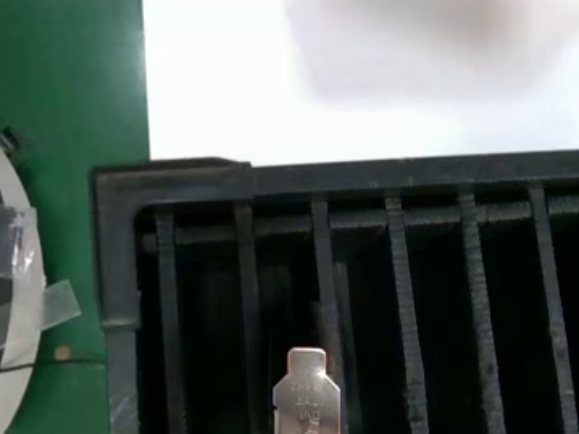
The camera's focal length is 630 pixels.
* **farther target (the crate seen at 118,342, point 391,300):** point 391,300
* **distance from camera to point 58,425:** 106 centimeters
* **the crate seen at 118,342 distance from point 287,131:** 23 centimeters
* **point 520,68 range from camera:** 49 centimeters
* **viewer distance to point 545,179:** 32 centimeters
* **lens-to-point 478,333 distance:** 32 centimeters
